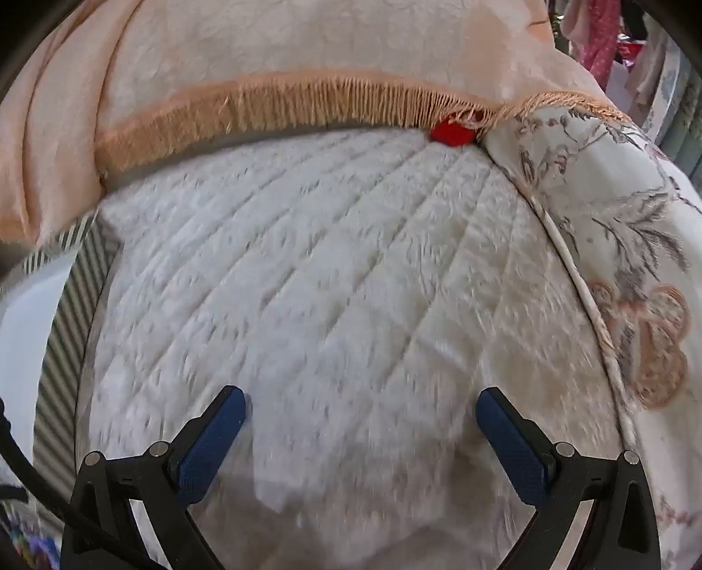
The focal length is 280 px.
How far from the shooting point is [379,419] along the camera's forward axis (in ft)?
0.302

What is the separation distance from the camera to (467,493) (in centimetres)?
7.4

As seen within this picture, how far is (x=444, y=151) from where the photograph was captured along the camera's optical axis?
22.2 centimetres

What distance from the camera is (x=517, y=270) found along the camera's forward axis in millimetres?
140

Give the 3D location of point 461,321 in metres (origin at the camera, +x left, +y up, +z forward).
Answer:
(-0.050, -0.016, 0.117)

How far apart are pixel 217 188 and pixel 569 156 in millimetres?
291

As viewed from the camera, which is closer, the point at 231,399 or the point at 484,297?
the point at 231,399

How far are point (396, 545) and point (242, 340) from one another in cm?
10.2

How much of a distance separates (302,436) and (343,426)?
16 millimetres

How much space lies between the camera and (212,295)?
0.124 meters

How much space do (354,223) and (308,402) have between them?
0.315 ft

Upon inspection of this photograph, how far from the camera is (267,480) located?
0.078 metres

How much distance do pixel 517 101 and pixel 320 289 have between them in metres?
0.292

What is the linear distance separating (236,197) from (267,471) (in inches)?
6.32

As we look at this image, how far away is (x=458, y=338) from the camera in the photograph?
0.366 feet

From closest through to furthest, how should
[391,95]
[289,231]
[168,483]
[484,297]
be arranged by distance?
[168,483] → [484,297] → [289,231] → [391,95]

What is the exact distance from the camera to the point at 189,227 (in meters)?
0.154

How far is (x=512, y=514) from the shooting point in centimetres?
6.6

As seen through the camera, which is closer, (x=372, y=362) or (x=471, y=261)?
(x=372, y=362)

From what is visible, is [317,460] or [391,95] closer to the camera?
[317,460]

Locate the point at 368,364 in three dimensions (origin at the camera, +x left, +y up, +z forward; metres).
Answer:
(-0.007, -0.031, 0.105)

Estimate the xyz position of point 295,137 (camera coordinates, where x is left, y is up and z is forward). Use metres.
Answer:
(0.049, 0.134, 0.221)

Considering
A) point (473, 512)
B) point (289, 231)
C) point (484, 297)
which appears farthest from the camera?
point (289, 231)
